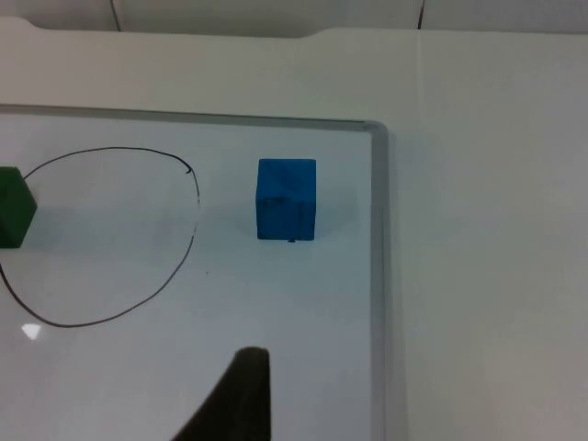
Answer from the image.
How far is it from the point at column 46, row 390 over to the blue cube seen at column 286, row 198?
=> approximately 22.2 cm
Which has the larger depth value, the blue cube seen at column 286, row 198 or the point at column 265, row 403?
=> the blue cube seen at column 286, row 198
what is distance of the point at column 506, row 289 to the camera
=> approximately 45.0 cm
Find the depth of the green cube seen at column 14, row 207.
=> approximately 45.7 cm
If I'm looking through this camera, how far away is the point at column 496, row 344?
=> approximately 41.8 cm
From the camera's point of view, is the point at column 46, row 390 more than 90 cm away? (yes/no)
=> no
Say the depth of the point at column 246, row 77.
=> approximately 65.0 cm
